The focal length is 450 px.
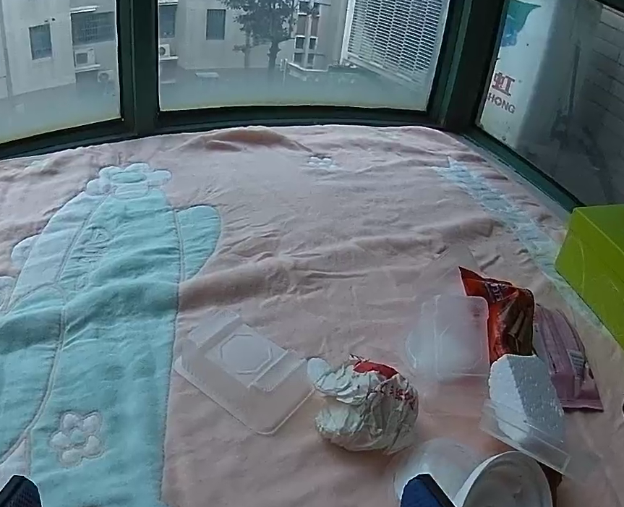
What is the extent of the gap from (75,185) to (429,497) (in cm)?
50.0

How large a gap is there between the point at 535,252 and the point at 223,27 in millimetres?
539

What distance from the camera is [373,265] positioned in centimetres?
42.3

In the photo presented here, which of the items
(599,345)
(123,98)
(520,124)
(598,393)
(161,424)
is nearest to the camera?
(161,424)

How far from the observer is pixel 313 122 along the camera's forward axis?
29.32 inches

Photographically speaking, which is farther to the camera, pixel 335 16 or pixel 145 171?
pixel 335 16

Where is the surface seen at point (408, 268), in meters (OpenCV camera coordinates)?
(0.095, 0.012, 0.432)

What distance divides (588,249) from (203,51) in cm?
58.6

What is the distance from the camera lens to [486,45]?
80.9 cm

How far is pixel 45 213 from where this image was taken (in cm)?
41.3

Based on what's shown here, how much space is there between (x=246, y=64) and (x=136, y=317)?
0.512m

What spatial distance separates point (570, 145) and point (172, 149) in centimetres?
104.7

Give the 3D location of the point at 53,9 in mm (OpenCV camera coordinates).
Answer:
(-320, -366, 477)

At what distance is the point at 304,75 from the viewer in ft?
2.436

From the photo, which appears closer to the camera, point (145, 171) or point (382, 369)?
point (382, 369)

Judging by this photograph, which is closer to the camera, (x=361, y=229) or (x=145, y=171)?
(x=361, y=229)

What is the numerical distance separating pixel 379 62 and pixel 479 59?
224 mm

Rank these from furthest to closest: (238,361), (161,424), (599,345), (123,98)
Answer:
(123,98), (599,345), (238,361), (161,424)

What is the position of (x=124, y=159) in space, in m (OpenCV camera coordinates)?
(-0.235, -0.131, 0.537)

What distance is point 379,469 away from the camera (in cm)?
24.9

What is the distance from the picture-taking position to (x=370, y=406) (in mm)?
240

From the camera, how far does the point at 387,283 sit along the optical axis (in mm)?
407

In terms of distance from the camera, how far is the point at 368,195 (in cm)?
54.5
